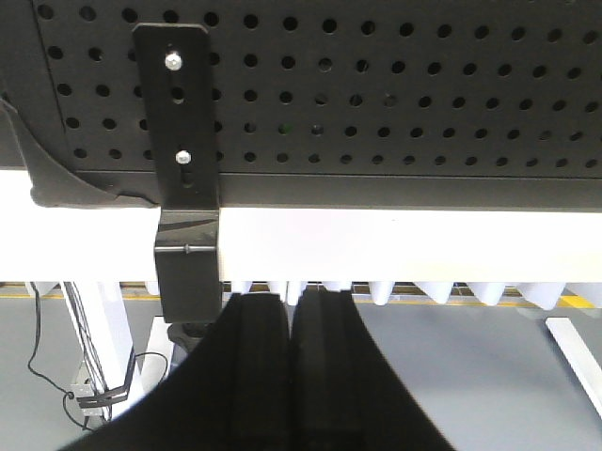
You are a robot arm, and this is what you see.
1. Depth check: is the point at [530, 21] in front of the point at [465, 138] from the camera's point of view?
yes
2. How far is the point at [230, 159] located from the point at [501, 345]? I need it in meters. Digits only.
1.225
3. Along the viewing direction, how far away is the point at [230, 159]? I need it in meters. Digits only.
0.234
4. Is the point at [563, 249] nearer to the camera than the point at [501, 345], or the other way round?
point at [563, 249]
